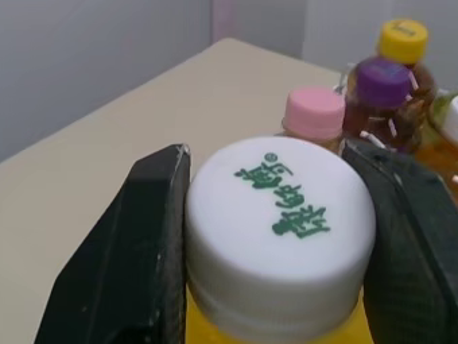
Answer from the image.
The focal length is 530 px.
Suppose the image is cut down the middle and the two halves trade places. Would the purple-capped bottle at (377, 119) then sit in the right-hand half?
No.
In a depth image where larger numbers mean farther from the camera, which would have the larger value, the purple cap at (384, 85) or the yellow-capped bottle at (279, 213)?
The purple cap.
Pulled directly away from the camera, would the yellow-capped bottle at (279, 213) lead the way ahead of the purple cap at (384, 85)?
No.
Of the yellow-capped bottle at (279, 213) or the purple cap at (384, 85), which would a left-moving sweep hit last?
The yellow-capped bottle.
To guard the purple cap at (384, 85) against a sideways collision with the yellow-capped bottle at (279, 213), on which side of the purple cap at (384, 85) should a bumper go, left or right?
Left.
